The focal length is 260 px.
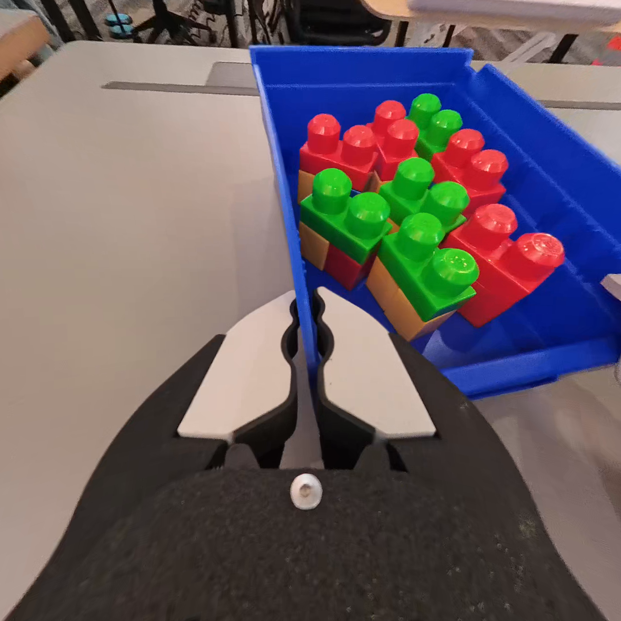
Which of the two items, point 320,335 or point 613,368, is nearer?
point 320,335

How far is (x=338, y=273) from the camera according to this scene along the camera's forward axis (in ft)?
0.717

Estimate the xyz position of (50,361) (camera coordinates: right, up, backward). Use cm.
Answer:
(-19.2, -3.8, -19.2)

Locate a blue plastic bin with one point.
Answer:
[353,72]

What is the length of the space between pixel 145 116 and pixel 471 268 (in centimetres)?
45.4

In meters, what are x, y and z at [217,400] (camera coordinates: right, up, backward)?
(-0.025, -0.024, -0.071)

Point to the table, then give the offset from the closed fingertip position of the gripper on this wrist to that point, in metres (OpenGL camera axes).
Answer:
(134,218), offset (-0.178, 0.084, -0.122)

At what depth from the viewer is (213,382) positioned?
0.076 meters

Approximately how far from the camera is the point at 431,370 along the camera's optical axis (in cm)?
7.9

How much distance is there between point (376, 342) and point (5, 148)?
1.614 ft

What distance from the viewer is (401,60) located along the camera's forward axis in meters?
0.238

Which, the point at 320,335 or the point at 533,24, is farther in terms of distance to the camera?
the point at 533,24

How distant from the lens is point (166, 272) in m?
0.234

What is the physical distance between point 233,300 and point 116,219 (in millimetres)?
161

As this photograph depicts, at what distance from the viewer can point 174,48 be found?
0.479 meters

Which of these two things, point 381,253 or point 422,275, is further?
point 381,253

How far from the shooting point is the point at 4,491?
0.154 metres

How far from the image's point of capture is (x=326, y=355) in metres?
0.102

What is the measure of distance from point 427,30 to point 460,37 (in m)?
3.569
